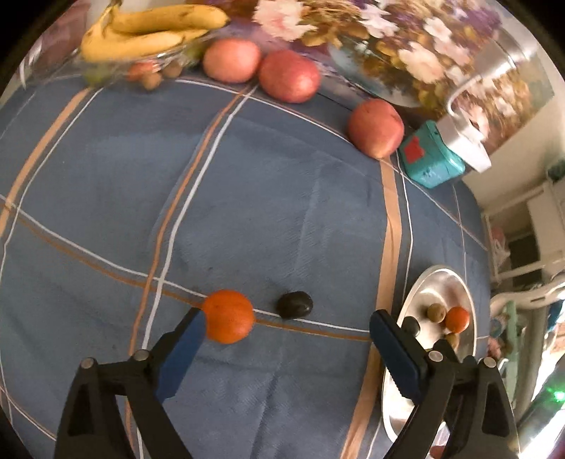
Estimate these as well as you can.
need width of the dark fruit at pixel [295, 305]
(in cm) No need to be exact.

Close to 2 cm.

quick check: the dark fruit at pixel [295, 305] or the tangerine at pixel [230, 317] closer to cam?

the tangerine

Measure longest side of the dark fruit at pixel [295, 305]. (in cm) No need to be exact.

I'd put the dark fruit at pixel [295, 305] at 3 cm.

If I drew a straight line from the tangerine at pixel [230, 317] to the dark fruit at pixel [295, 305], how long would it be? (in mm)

Approximately 47 mm.

